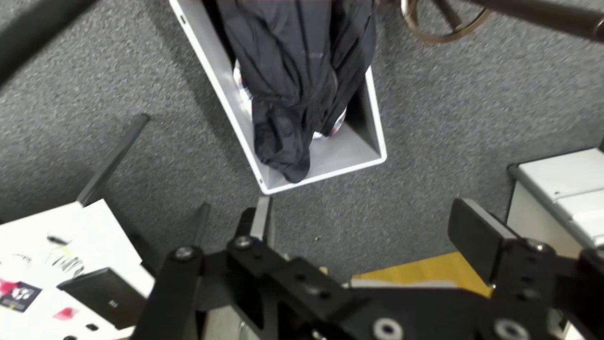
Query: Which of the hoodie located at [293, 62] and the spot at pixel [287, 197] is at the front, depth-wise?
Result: hoodie located at [293, 62]
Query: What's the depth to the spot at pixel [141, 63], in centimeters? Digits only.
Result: 147.6
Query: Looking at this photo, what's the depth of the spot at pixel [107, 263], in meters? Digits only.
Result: 1.195
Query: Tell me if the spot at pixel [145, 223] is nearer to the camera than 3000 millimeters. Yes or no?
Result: Yes.
